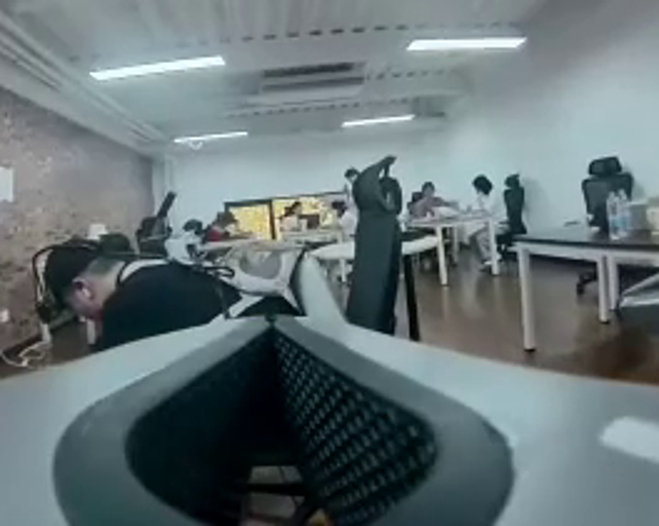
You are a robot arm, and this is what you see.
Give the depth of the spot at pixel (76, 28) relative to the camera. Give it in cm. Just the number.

233.0

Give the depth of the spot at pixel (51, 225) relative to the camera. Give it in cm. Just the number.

304.4

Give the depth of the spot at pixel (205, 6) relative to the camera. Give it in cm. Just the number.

243.3

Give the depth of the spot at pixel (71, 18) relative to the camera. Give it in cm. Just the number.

216.0

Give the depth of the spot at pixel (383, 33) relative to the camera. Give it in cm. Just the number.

333.2

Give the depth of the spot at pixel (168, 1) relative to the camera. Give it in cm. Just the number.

224.7

